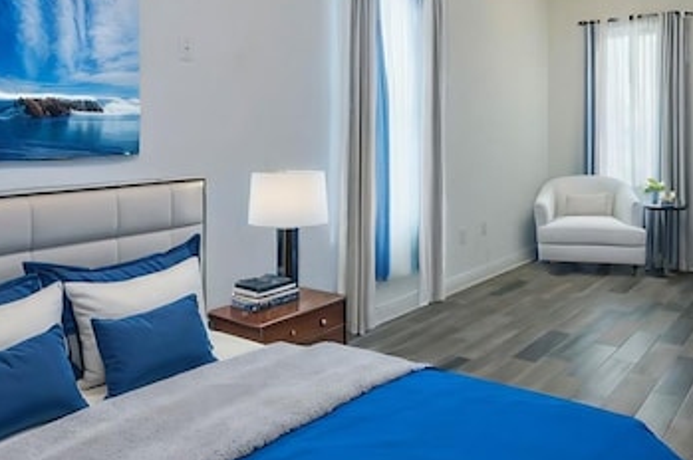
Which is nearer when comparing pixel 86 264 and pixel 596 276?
pixel 86 264

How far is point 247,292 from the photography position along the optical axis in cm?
311

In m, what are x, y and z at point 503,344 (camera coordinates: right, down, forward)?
(1.01, 0.72, 4.19)

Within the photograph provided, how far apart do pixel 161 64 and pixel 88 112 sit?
458mm

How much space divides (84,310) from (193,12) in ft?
5.14

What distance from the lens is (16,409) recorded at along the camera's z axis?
76.6 inches

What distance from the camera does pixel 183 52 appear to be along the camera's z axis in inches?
124

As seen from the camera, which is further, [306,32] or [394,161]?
[394,161]

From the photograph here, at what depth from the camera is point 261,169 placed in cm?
362

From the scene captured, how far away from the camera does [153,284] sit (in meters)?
2.58

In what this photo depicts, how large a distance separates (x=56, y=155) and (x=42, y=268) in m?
0.49

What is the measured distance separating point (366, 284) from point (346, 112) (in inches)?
45.0

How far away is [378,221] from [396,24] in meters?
1.41

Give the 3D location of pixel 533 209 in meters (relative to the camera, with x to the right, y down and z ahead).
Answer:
(1.97, -0.23, 6.72)

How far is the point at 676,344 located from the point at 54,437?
11.9 feet

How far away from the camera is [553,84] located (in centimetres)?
693

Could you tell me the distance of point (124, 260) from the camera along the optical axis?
9.34 ft

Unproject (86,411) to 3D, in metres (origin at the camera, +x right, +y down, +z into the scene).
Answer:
(-0.76, 0.53, 2.04)

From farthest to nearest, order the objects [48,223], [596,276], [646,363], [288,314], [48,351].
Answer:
[596,276], [646,363], [288,314], [48,223], [48,351]

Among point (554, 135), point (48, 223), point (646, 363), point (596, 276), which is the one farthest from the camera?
point (554, 135)

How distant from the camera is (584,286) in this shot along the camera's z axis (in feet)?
18.3

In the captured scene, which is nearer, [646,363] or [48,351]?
[48,351]

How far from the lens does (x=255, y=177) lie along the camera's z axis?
313 cm
